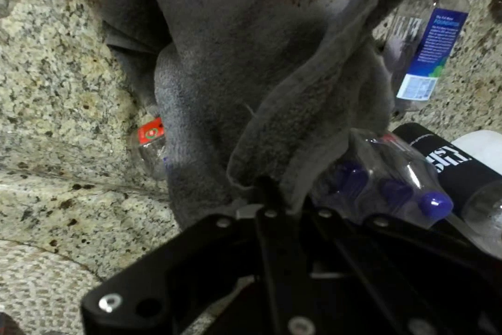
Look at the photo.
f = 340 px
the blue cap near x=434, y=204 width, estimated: 35 mm
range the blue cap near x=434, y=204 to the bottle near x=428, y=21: 204 mm
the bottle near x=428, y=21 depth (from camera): 382 mm
